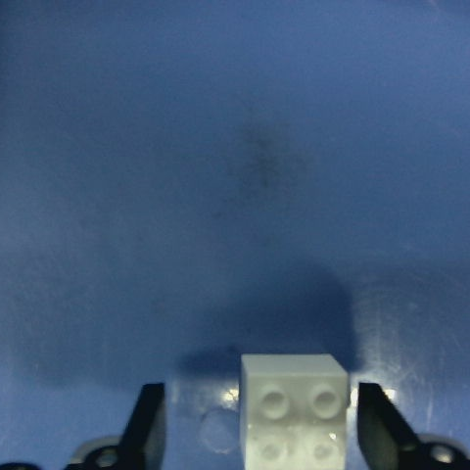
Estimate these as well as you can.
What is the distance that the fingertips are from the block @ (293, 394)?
Around 2.3 cm to the block @ (293, 394).
